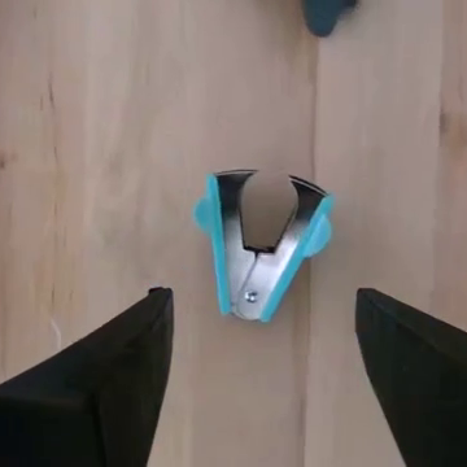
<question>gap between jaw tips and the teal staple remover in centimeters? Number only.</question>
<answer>4.4</answer>
